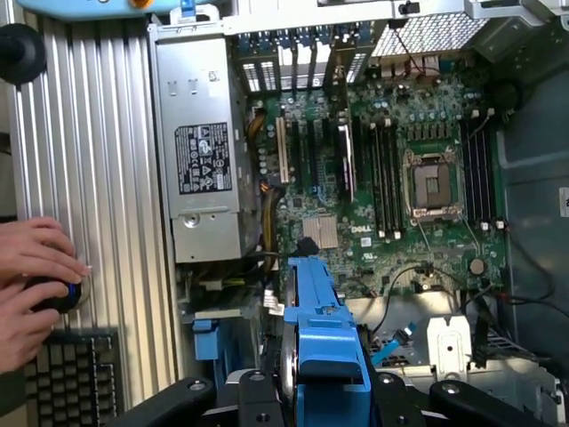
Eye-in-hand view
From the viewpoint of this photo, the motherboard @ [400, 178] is 46.8 centimeters away.
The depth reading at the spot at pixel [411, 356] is 41.9 centimeters.
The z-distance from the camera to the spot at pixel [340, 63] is 39.7 centimeters.
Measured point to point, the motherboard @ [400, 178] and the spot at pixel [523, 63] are 18.6 centimeters apart.
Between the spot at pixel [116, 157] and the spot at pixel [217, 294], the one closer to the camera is the spot at pixel [217, 294].
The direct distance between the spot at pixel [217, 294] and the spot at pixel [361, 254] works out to 19.8 centimeters.
